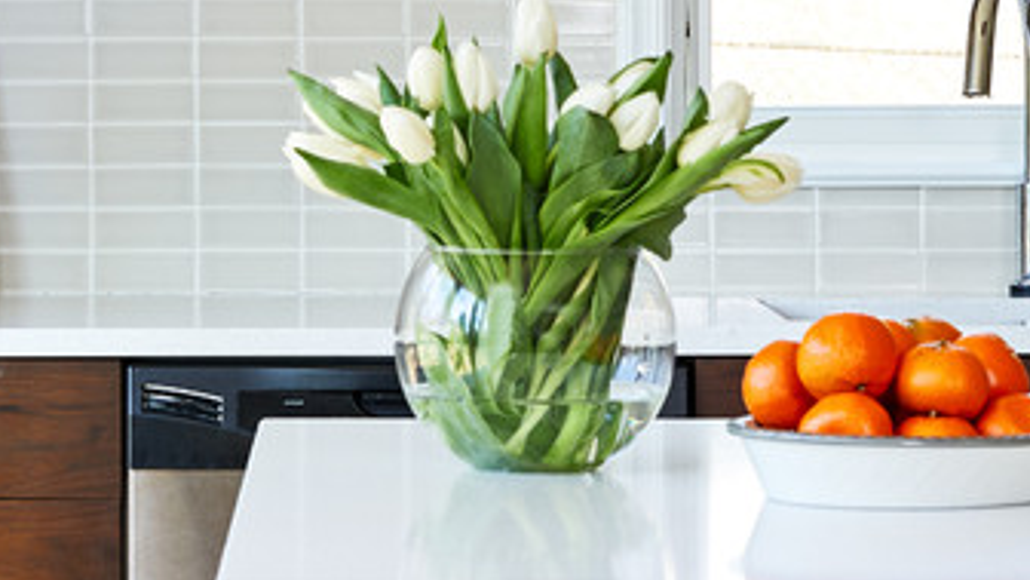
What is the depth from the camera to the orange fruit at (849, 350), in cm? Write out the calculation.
Opposite edges: (795, 355), (901, 355)
Physical size parallel to the image plane ≈ 7.4 cm
Size in pixels = 901 - 795 = 106 px
Focal length ≈ 2930 px
Distance = focal length * physical size / size in pixels = 2930 * 7.4 / 106 = 204.5 cm
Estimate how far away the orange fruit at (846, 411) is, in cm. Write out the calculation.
Opposite edges: (800, 418), (894, 420)
Physical size parallel to the image plane ≈ 6.5 cm
Size in pixels = sqrt((894 - 800)^2 + (420 - 418)^2) = 94 px
Distance = focal length * physical size / size in pixels = 2930 * 6.5 / 94 = 202.6 cm
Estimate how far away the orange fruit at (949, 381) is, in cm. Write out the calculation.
Opposite edges: (893, 384), (992, 383)
Physical size parallel to the image plane ≈ 6.9 cm
Size in pixels = sqrt((992 - 893)^2 + (384 - 383)^2) = 99 px
Distance = focal length * physical size / size in pixels = 2930 * 6.9 / 99 = 204.2 cm
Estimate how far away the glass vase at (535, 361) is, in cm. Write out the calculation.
Opposite edges: (395, 361), (674, 361)
Physical size parallel to the image plane ≈ 20.5 cm
Size in pixels = 674 - 395 = 279 px
Distance = focal length * physical size / size in pixels = 2930 * 20.5 / 279 = 215.3 cm
